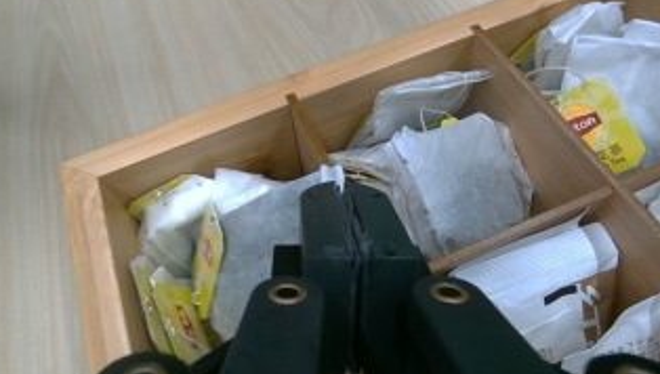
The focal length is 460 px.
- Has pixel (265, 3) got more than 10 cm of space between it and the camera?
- Yes.
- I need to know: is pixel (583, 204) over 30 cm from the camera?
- No.
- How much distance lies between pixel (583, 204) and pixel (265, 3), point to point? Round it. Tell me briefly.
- They're about 23 cm apart.
